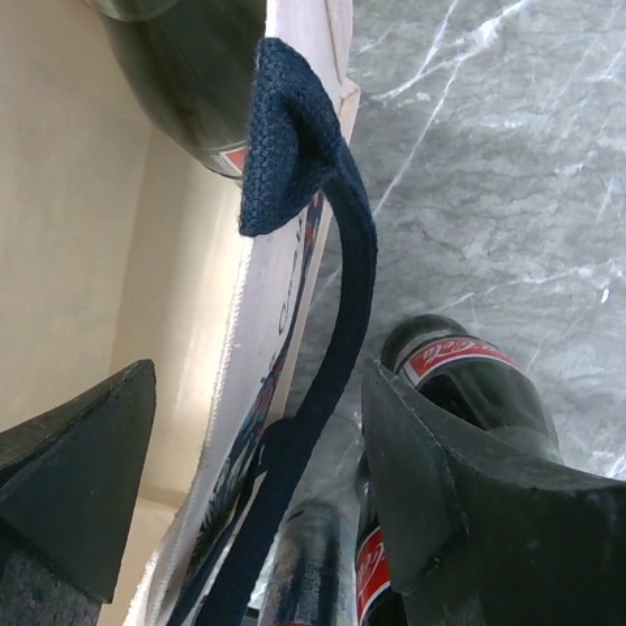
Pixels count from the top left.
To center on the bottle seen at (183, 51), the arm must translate left.
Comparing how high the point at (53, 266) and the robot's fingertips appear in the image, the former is higher.
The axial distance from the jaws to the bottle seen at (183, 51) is 60 millimeters.
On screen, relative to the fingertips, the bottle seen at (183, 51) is higher.
